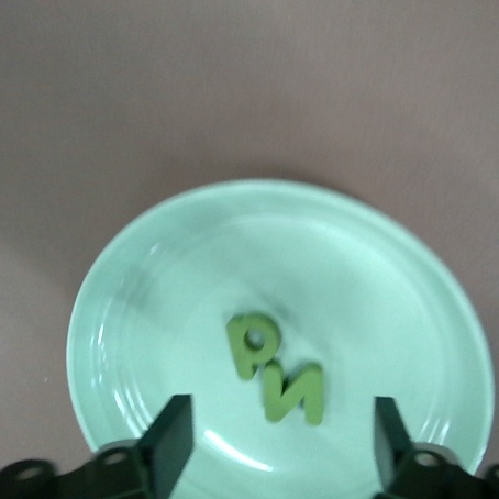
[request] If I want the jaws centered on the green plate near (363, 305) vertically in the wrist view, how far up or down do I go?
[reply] Up: 4.3 cm.
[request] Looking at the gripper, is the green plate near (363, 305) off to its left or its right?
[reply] Right.
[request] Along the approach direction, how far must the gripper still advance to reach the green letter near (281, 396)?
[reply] 3.8 cm.
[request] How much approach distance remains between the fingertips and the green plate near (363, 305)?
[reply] 3.3 cm.
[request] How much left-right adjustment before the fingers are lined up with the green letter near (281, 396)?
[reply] Left: 0.3 cm.
